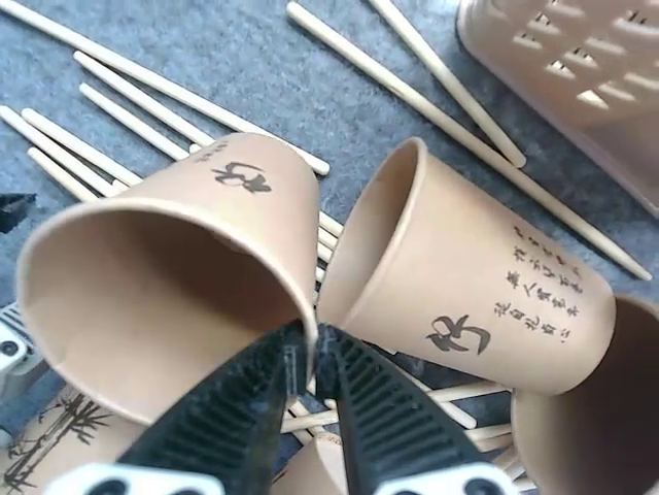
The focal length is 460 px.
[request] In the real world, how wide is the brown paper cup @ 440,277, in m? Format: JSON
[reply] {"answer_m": 0.055}
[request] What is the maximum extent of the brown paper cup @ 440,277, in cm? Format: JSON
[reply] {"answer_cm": 10.4}
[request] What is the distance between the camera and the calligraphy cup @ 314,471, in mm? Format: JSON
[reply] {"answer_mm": 165}
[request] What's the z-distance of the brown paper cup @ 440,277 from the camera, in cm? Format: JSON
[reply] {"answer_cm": 13.4}
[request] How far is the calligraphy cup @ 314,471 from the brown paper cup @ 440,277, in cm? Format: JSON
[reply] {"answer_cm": 8.6}
